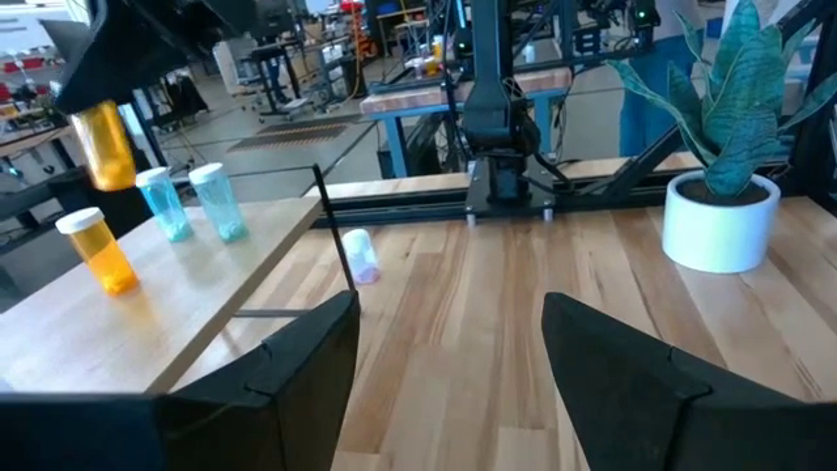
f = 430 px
> How big is the gap between the gripper tips and the orange vial at (83,224)? Report lengths in millimetres.
roughly 310 millimetres
